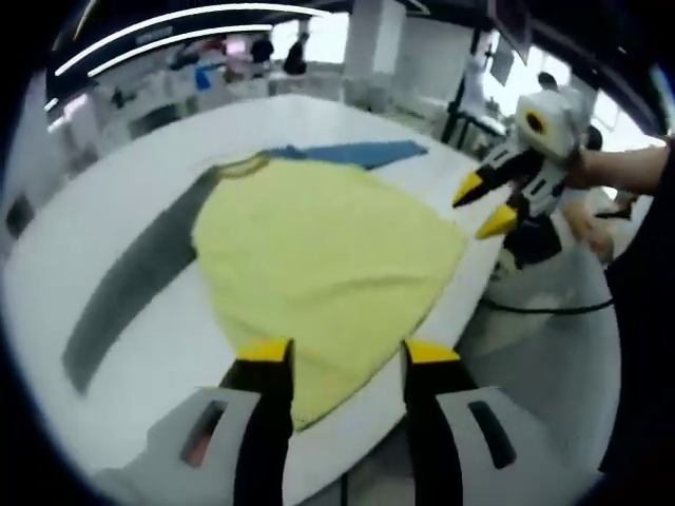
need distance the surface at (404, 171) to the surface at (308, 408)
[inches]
18.5 inches.

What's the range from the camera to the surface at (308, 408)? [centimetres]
15.5 centimetres.

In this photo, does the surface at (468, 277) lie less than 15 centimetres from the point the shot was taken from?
No.

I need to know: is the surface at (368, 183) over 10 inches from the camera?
Yes.

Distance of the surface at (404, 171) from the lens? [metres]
0.470 metres.

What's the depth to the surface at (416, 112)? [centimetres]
404.5 centimetres.

